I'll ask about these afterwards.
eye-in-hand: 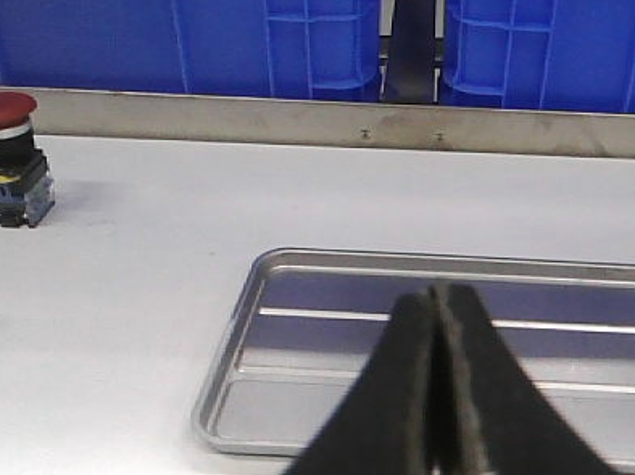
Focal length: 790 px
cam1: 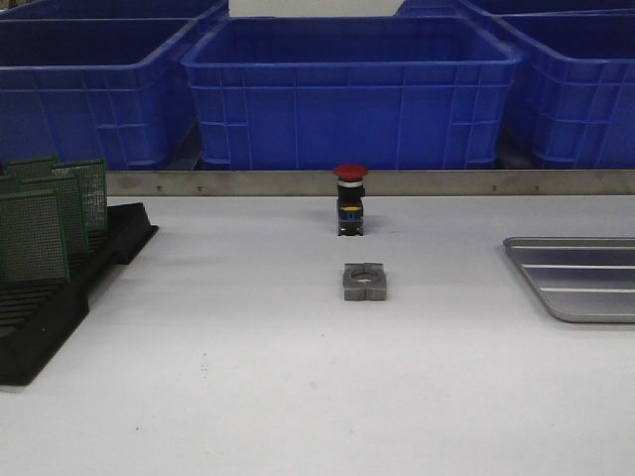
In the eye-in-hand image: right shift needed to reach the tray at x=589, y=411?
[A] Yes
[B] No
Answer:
A
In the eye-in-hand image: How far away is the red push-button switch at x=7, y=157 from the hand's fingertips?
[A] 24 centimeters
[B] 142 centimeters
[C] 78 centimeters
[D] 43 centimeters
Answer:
D
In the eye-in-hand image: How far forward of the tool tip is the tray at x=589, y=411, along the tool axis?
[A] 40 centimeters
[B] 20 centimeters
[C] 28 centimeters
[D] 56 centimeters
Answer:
B
